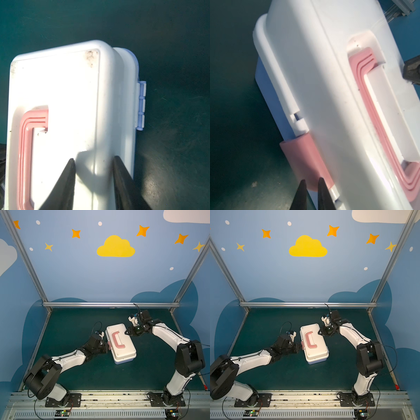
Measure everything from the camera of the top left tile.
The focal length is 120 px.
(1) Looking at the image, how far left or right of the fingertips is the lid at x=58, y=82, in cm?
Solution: Close to 2.7 cm left.
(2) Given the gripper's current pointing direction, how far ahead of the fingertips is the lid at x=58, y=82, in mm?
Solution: Looks like 38 mm.
